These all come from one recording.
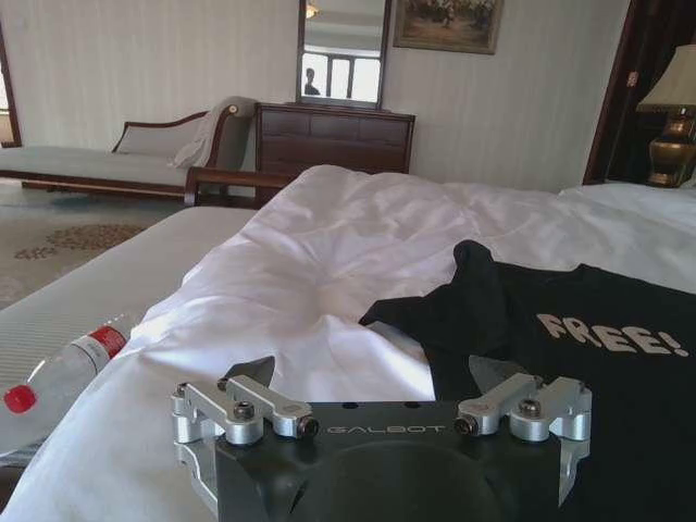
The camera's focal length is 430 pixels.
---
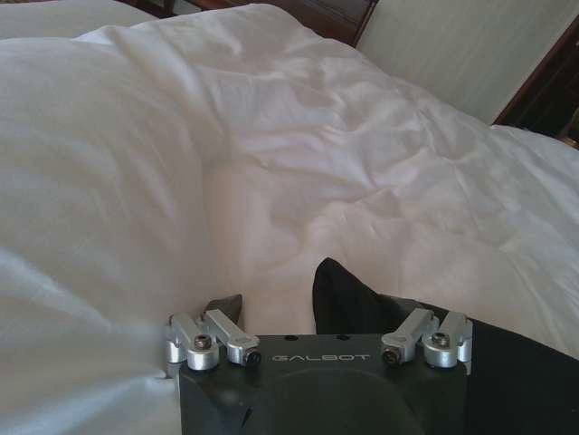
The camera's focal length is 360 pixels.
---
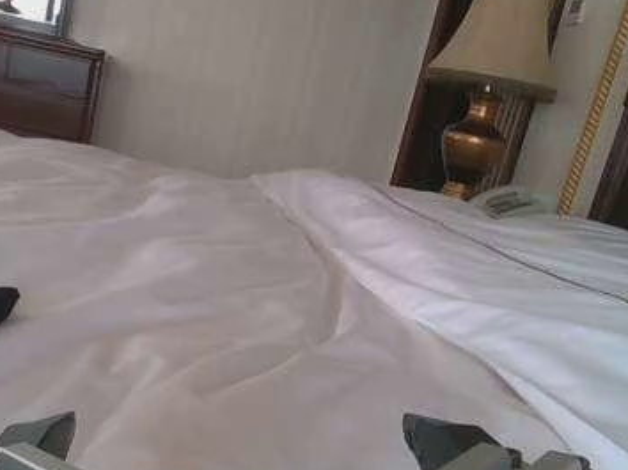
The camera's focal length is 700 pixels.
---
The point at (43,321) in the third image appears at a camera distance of 1.6 ft.
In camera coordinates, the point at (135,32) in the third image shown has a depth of 11.1 ft.
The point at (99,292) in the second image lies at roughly 0.4 ft from the camera.
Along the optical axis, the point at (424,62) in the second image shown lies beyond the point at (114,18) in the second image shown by 7.0 ft.
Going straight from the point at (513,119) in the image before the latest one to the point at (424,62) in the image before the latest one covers 3.2 ft.
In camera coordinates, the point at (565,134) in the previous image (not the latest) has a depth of 7.2 ft.
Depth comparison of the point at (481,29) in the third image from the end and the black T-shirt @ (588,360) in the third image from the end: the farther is the point at (481,29) in the third image from the end.
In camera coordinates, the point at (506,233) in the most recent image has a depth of 3.5 ft.
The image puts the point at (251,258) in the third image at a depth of 2.5 ft.
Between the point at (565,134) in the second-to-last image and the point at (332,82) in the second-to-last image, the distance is 7.2 ft.
